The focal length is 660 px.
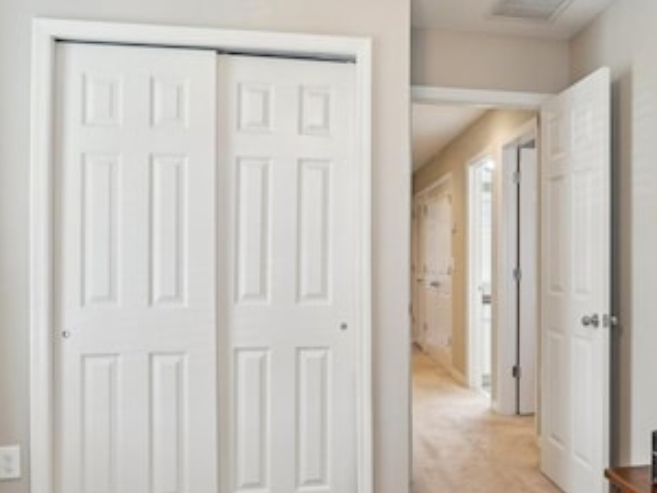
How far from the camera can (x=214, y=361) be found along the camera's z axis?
2729 mm

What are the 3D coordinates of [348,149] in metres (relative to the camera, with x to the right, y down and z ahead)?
(0.10, -0.40, 2.79)

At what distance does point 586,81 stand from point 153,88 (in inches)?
72.1

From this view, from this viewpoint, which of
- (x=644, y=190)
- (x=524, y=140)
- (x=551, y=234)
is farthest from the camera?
(x=524, y=140)

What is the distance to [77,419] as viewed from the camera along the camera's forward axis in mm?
2729

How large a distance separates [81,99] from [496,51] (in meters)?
2.01

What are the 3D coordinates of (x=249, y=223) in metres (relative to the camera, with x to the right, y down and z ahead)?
(-0.30, -0.09, 2.77)

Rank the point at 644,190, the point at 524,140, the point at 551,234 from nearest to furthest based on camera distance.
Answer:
1. the point at 644,190
2. the point at 551,234
3. the point at 524,140

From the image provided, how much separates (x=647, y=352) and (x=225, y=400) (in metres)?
1.75

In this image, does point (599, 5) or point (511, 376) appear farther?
point (511, 376)

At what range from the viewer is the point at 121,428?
2727 millimetres

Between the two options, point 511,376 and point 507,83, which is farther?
point 511,376

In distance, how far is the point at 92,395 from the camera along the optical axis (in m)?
2.73

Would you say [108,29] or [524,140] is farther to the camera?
[524,140]

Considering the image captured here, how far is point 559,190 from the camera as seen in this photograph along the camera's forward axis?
10.5 ft

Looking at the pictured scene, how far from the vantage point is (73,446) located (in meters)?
2.73

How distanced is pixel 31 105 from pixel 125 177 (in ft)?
1.35

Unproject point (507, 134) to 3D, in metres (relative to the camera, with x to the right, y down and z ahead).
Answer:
(1.34, -0.84, 4.75)

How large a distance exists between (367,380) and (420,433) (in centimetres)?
190

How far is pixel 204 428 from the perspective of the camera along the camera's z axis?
8.92 feet

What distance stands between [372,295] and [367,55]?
3.21 ft

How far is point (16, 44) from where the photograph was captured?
2747mm

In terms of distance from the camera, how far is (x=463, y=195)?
19.8 feet
